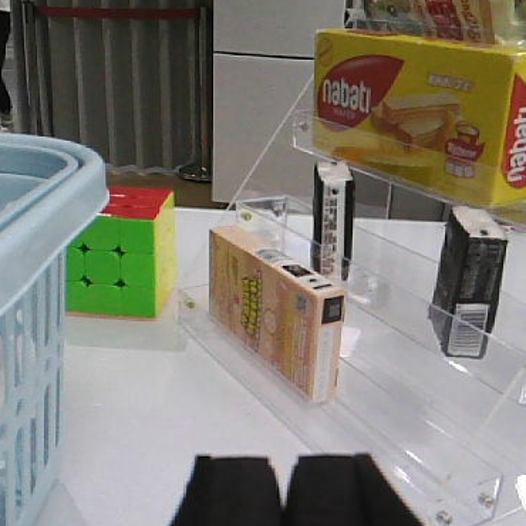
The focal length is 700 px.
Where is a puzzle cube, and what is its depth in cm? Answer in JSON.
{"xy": [122, 250], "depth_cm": 57.8}
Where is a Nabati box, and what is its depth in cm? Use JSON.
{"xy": [432, 94], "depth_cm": 45.3}
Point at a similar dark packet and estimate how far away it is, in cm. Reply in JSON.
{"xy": [333, 215], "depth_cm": 48.9}
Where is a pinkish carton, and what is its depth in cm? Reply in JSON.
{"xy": [276, 314], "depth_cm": 49.8}
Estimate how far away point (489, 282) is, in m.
0.383
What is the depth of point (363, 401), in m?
0.502
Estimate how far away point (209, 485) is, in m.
0.100
